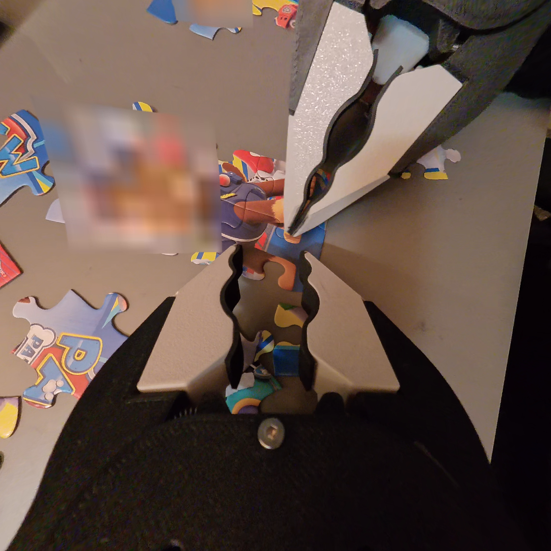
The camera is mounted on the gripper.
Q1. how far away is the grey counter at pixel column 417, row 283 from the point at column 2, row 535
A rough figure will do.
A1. 27cm

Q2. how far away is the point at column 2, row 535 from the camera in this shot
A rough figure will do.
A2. 11cm

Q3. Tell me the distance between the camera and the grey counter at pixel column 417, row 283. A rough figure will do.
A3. 16cm

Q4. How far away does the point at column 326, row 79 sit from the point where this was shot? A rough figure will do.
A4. 10cm

